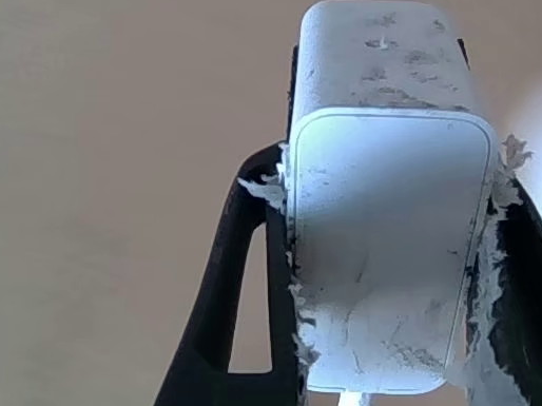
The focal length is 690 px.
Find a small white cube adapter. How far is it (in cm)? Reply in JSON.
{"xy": [393, 145], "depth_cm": 9.4}
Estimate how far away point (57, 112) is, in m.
0.237
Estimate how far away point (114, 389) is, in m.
0.224
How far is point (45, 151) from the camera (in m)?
0.235
